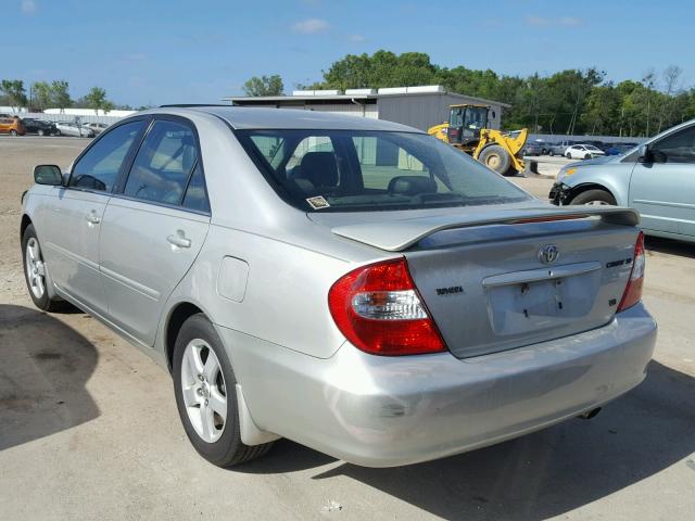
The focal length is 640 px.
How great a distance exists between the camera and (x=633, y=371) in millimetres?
2836

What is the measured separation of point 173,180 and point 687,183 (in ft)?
21.0

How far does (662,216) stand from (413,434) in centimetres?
669

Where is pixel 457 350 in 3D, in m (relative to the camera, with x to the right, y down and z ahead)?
(0.40, 0.32, 2.31)

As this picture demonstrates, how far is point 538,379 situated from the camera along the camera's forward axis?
7.89 feet

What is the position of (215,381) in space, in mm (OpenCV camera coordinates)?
(-590, 542, 2885)

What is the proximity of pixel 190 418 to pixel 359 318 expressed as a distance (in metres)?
1.29

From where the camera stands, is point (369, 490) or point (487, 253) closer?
point (487, 253)

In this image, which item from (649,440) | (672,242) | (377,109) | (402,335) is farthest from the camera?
(377,109)

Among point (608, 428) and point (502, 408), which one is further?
point (608, 428)

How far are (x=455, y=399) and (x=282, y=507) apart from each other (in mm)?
942

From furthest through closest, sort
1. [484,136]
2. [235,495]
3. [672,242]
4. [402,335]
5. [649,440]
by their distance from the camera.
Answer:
1. [484,136]
2. [672,242]
3. [649,440]
4. [235,495]
5. [402,335]

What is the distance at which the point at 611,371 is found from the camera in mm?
2695

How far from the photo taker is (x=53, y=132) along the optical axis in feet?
181

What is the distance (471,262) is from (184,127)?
71.7 inches

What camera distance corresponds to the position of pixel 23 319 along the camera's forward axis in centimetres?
501

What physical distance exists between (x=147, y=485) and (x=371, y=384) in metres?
1.28

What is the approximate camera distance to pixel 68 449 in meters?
3.10

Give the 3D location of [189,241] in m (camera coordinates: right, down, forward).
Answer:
(-0.72, -0.09, 2.93)

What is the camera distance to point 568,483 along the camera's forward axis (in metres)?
2.91

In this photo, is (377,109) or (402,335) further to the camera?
(377,109)

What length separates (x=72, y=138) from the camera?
52.0 metres

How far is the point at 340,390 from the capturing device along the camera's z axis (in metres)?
2.19
